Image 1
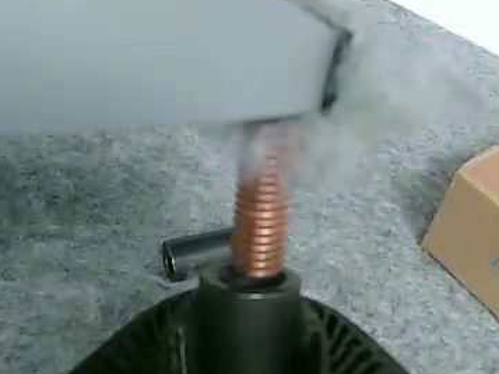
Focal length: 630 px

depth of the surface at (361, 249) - 11.5 inches
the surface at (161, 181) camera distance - 11.9 inches
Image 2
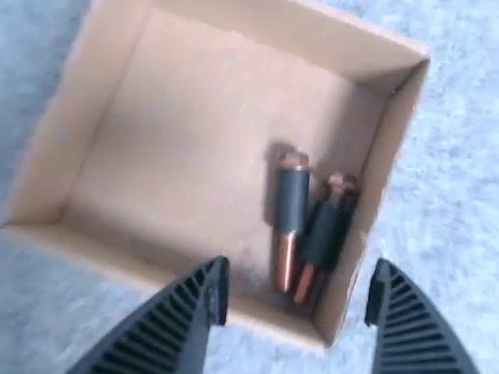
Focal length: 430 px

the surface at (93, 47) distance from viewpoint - 8.0 inches
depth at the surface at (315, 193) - 9.3 inches
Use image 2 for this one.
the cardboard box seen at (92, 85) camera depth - 8.4 inches
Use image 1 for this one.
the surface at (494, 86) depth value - 16.6 inches
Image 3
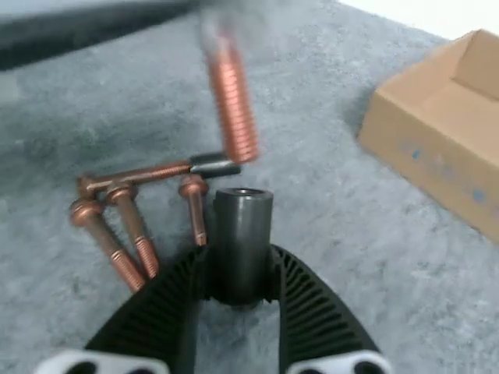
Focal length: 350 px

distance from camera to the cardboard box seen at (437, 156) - 8.8 inches
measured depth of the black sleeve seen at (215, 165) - 9.3 inches
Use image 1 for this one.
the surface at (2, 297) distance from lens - 9.7 inches
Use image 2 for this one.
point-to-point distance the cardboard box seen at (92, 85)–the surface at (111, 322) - 4.9 inches
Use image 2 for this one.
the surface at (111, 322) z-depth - 9.1 inches
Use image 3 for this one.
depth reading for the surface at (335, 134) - 11.1 inches
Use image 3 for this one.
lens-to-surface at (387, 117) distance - 9.4 inches
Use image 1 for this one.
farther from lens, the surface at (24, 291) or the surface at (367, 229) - the surface at (367, 229)
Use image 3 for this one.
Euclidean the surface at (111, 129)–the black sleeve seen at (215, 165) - 3.7 inches
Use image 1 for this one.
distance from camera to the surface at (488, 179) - 11.5 inches
